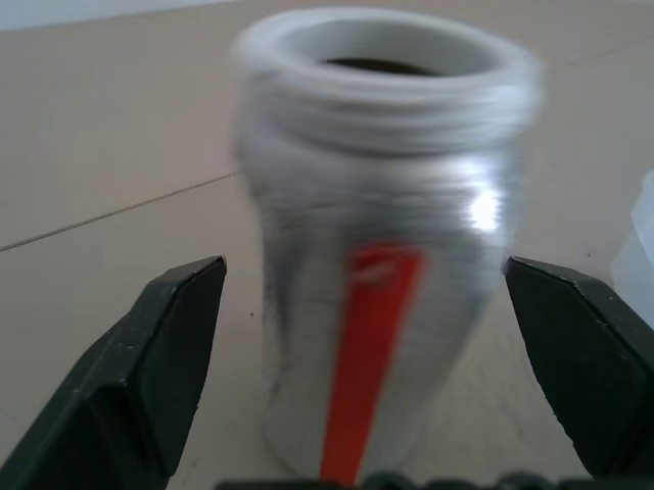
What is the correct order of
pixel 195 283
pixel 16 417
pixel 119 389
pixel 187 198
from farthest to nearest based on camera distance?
pixel 187 198 → pixel 16 417 → pixel 195 283 → pixel 119 389

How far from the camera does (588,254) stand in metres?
0.20

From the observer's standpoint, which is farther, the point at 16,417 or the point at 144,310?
the point at 16,417

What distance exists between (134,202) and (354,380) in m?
0.19

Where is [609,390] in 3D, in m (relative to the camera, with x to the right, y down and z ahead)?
(0.046, 0.024, 0.065)

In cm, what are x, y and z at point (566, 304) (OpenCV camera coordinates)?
(4.6, 1.1, 7.7)

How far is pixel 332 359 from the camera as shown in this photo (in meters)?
0.08

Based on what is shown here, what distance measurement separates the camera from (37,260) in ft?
0.61

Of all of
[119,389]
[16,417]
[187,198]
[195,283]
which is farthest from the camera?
[187,198]

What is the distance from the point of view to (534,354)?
8.7cm

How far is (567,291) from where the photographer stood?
0.252 ft

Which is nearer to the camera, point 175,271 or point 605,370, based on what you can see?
point 605,370

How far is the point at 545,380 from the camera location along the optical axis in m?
0.08

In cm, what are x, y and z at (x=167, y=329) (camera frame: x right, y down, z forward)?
(-2.7, 1.4, 6.6)

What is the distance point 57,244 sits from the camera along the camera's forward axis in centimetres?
19.4

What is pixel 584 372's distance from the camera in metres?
0.07

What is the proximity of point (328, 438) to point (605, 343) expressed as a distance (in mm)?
58

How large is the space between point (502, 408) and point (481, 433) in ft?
0.04

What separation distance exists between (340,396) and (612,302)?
54 mm

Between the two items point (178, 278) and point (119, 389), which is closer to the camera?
point (119, 389)

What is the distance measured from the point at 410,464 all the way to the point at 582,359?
0.07 meters

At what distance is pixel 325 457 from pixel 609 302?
0.07 metres

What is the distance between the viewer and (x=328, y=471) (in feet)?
0.31
